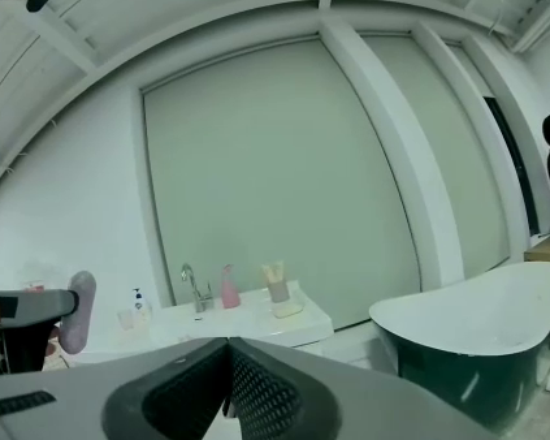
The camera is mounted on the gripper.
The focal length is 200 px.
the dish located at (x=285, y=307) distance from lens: 0.74 m.
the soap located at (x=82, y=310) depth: 0.14 m.
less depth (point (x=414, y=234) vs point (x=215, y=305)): Point (x=215, y=305).
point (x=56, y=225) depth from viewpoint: 1.03 m.
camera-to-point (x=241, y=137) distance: 1.27 m.
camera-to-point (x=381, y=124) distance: 1.21 m.
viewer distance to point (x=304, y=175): 1.22 m.
